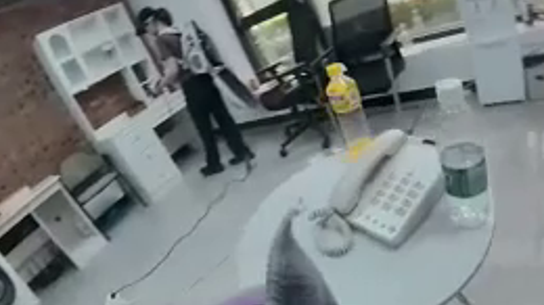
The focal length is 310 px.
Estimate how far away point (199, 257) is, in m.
1.865
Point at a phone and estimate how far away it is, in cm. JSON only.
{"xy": [390, 186], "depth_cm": 54.8}
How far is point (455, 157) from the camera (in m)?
0.400
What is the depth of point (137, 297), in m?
1.751
